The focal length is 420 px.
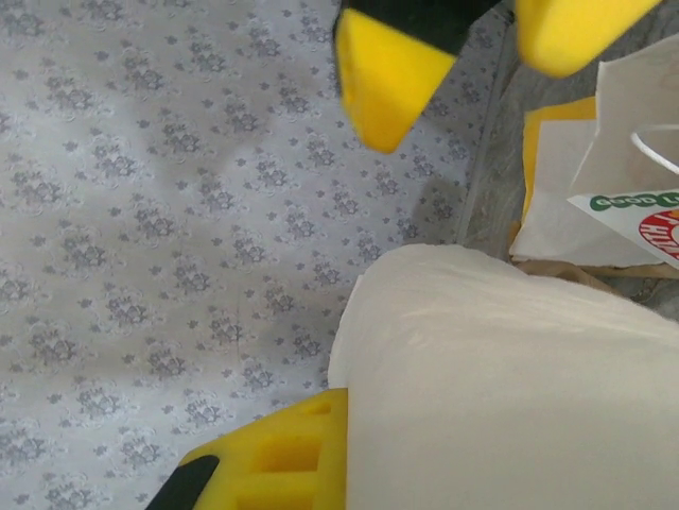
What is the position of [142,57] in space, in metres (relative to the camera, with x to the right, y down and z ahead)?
(-0.253, -0.248, 0.517)

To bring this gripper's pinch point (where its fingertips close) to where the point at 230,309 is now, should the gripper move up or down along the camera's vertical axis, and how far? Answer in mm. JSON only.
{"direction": "down", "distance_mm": 41}

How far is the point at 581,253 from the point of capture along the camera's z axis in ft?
1.651

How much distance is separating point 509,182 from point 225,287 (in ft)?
1.588

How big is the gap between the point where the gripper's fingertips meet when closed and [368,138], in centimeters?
12.8

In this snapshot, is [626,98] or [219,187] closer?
[626,98]

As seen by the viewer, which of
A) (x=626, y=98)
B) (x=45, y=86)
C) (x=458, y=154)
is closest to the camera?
(x=626, y=98)

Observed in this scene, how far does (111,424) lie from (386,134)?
527 mm

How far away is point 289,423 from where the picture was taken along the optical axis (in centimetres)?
7.3

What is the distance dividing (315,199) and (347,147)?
4.02 inches

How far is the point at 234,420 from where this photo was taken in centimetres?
59.6

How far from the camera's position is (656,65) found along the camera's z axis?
292 mm

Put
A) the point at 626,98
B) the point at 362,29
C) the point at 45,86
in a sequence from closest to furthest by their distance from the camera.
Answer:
1. the point at 362,29
2. the point at 626,98
3. the point at 45,86

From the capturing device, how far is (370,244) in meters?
0.695

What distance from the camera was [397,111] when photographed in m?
0.190

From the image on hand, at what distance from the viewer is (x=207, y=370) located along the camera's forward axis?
574 millimetres

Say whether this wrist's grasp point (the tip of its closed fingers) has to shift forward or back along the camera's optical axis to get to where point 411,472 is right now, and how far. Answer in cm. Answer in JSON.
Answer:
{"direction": "back", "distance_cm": 3.5}

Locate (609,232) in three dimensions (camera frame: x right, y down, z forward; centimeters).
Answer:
(31.2, -2.8, 48.6)

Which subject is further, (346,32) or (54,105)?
(54,105)

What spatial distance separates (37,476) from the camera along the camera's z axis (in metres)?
0.484

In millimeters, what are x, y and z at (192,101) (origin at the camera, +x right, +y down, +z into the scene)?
(-201, -204, 548)

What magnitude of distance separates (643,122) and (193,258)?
507mm

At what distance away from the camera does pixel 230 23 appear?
22.32 inches

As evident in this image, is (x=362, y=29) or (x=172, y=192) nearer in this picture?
(x=362, y=29)

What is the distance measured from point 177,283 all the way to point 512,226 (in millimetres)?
480

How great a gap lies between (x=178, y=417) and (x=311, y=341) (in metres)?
0.212

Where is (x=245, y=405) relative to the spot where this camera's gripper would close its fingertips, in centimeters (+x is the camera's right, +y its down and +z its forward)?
(-14.5, 18.2, 51.0)
